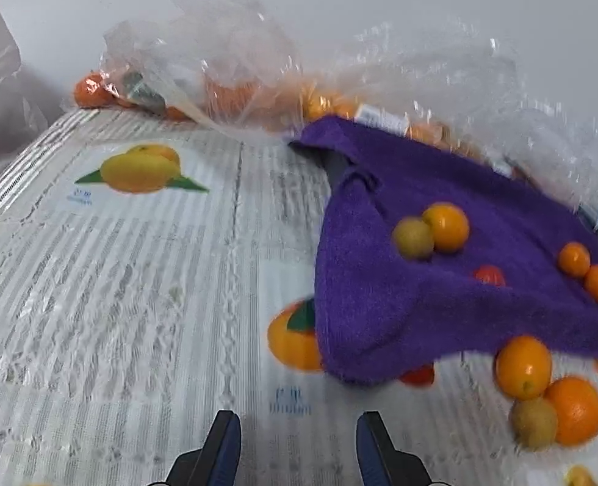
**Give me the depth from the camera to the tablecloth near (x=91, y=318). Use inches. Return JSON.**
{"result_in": 5.4}

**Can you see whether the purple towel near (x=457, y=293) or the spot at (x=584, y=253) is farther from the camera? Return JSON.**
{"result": "spot at (x=584, y=253)"}

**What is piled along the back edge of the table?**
Clear plastic bags, with orange fruit in or around them, are piled there.

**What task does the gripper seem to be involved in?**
Handling a cloth or fruit on a table

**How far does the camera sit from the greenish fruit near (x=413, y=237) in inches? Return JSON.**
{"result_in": 8.2}

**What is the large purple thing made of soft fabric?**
A towel or cloth

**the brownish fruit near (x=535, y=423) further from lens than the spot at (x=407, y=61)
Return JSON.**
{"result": false}

